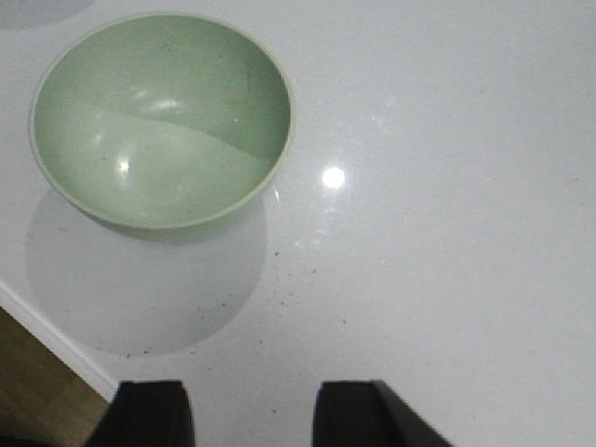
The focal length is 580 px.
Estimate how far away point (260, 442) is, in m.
0.292
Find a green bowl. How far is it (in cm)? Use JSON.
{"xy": [161, 117], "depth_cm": 34.5}
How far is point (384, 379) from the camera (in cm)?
30.6
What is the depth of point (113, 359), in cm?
30.8
